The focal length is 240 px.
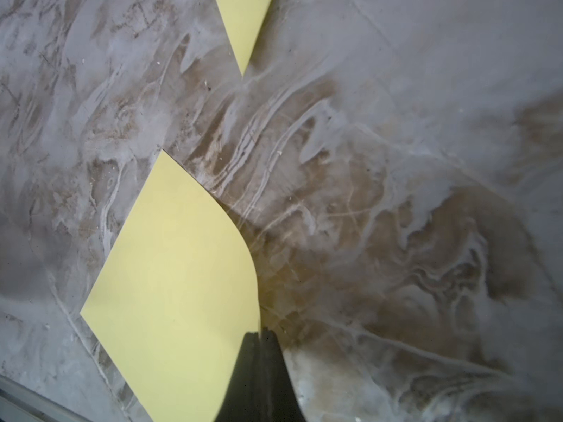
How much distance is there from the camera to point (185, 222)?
143mm

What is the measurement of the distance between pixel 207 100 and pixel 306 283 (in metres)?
0.112

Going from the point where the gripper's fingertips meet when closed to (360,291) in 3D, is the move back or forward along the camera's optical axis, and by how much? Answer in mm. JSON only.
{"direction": "forward", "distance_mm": 21}

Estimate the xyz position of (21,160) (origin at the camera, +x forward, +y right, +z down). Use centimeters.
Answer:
(19.3, -23.5, -4.2)

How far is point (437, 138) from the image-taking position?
106mm

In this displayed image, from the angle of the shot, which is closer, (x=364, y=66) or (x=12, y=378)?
(x=364, y=66)

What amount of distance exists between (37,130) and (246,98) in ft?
0.653

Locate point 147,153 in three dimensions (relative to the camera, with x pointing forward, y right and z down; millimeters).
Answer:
(151, -91, -36)

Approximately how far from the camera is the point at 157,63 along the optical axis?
5.77 inches

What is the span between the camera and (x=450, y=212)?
10.5cm

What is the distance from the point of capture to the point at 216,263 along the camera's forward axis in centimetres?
13.6

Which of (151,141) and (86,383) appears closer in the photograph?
(151,141)

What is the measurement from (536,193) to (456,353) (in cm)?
6.7

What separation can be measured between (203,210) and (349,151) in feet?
0.283

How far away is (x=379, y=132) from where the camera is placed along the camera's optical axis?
0.112 meters

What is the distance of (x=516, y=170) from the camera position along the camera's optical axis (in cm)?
9.9

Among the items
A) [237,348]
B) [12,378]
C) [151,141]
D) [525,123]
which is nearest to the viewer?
[525,123]

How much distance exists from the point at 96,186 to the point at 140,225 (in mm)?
51

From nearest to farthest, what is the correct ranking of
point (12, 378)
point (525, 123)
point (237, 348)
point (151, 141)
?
point (525, 123) < point (237, 348) < point (151, 141) < point (12, 378)

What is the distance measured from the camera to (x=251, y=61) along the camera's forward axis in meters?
0.128

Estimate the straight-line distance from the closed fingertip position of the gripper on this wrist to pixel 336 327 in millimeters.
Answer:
43

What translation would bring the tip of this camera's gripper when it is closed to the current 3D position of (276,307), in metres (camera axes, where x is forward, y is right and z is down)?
(0.033, 0.005, -0.002)

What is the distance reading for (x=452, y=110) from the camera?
10.4cm

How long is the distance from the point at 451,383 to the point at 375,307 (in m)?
0.039

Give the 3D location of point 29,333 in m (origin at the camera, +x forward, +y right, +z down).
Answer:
(0.198, -0.233, 0.106)

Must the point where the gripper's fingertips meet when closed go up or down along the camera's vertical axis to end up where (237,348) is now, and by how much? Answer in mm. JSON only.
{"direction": "down", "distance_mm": 21}

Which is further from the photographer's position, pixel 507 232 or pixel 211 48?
pixel 211 48
